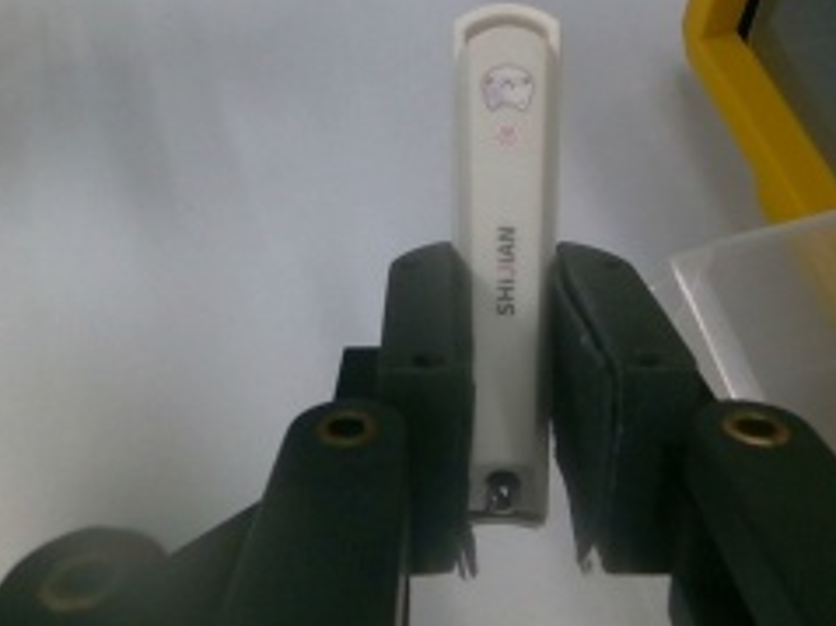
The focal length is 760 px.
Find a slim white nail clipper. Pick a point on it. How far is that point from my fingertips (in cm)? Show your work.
Where the fingertips would meet: at (496, 306), depth ≈ 11.2 cm
Slim white nail clipper: at (505, 50), depth ≈ 8.4 cm
Ahead = object depth - fingertip depth = 8.4 - 11.2 = -2.8 cm
Right of the fingertips ≈ -0.1 cm
Down from the fingertips ≈ -3.0 cm
Total distance = √(ahead² + right² + down²) = √((-2.8)² + (-0.1)² + (-3.0)²) = 4.1 cm
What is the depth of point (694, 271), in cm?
15.2
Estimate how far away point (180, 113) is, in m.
0.317
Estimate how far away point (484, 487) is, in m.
0.089
